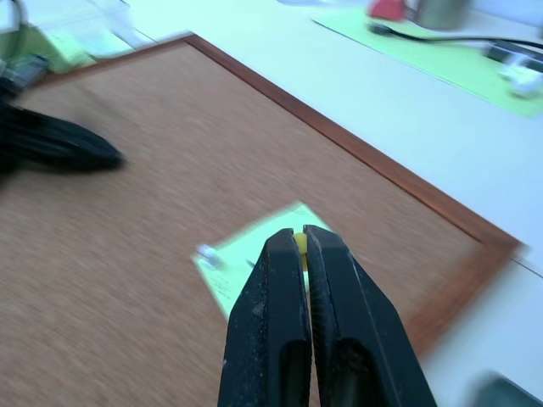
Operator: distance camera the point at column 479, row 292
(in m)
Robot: Close to 0.178 meters.
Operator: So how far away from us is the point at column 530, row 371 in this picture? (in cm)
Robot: 15.4 centimeters or so.
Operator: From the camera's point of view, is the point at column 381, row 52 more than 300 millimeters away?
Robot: yes
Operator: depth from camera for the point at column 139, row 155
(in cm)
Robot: Somewhere near 24.7 centimeters.
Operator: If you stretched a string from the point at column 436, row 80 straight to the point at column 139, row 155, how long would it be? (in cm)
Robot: 29.4 centimeters or so.
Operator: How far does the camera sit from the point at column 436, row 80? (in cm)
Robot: It's 33.5 centimeters away.
